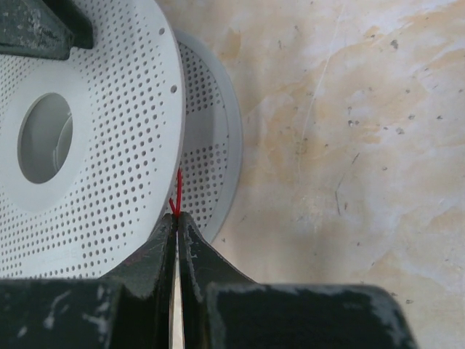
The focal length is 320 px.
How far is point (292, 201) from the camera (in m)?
0.167
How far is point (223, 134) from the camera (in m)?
0.194
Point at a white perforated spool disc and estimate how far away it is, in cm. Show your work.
Position in the image: (211, 160)
Edges: (207, 48), (214, 238)
Size in the image = √((214 - 207)² + (238 - 48)²) = 190 px
Actual size ≈ 12.3 cm
Depth = focal length × actual size / size in the image = 320 × 12.3 / 190 = 20.7 cm
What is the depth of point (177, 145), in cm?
12.8
